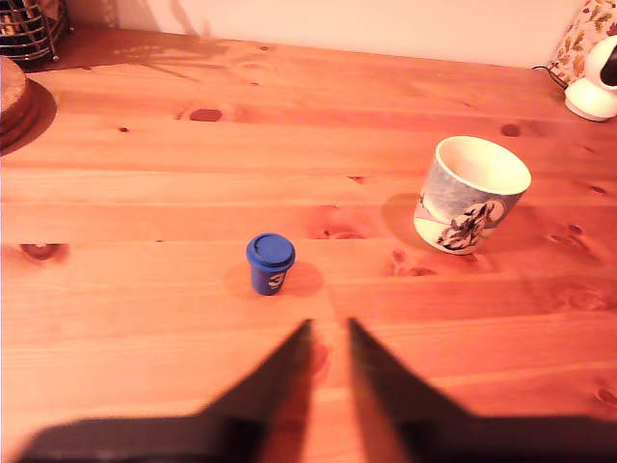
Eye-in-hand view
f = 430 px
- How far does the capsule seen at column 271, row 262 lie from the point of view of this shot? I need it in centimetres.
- 31.1 cm from the camera.
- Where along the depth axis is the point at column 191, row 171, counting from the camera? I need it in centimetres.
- The depth is 43.1 cm.
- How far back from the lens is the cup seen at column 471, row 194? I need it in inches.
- Depth: 14.1 in.
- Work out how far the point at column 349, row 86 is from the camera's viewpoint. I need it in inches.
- I'd say 24.5 in.
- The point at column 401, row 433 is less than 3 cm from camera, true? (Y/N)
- N.
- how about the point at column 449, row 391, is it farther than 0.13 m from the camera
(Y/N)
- Y.
